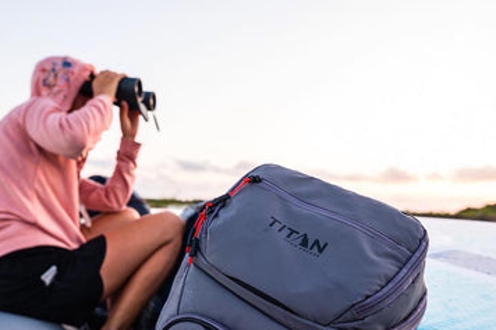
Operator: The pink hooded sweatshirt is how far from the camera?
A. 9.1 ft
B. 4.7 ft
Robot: B. 4.7 ft
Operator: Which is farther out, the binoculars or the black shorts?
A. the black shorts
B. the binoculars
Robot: B. the binoculars
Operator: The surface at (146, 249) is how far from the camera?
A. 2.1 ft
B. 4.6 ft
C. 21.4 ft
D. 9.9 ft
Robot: B. 4.6 ft
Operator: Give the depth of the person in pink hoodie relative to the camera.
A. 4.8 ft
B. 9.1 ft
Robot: A. 4.8 ft
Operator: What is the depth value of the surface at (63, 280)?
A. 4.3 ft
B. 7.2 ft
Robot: A. 4.3 ft
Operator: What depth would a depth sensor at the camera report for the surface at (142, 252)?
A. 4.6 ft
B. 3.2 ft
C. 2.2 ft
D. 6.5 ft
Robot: A. 4.6 ft
